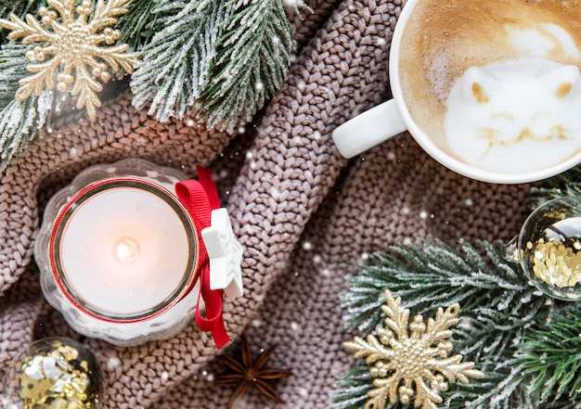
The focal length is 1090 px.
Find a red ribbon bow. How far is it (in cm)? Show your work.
Position in the image: (201, 218)
Opposite edges: (196, 166), (218, 348)
Apparent size = √((218 − 196)² + (348 − 166)²) = 183 px
Physical size ≈ 7.7 cm
Depth = focal length × physical size / apparent size = 1090 × 7.7 / 183 = 45.9 cm
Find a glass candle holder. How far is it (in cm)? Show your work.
Position in the image: (120, 253)
Opposite edges: (109, 164), (133, 344)
Apparent size = √((133 − 109)² + (344 − 164)²) = 182 px
Physical size ≈ 8.2 cm
Depth = focal length × physical size / apparent size = 1090 × 8.2 / 182 = 49.1 cm
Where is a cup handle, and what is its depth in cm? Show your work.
Position in the image: (368, 129)
Opposite edges: (336, 146), (398, 113)
Apparent size = √((398 − 336)² + (146 − 113)²) = 70 px
Physical size ≈ 3.0 cm
Depth = focal length × physical size / apparent size = 1090 × 3.0 / 70 = 46.7 cm
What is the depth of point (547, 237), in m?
0.46
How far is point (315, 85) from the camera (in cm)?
48.9
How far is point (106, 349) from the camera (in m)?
0.51
